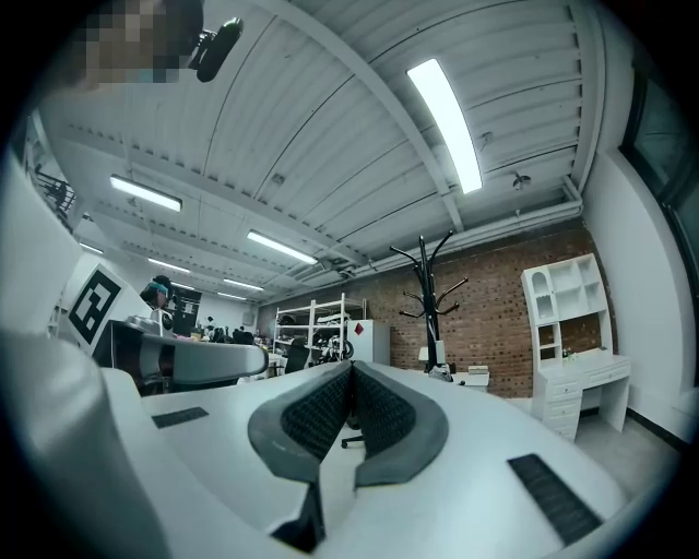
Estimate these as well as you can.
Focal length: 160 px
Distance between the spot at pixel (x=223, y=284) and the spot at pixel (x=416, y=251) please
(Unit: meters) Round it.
5.30

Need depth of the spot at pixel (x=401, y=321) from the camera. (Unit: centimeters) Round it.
272

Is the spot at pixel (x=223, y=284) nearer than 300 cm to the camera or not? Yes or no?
no

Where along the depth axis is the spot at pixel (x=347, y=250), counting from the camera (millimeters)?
3074

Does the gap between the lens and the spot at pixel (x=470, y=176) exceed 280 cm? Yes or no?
no

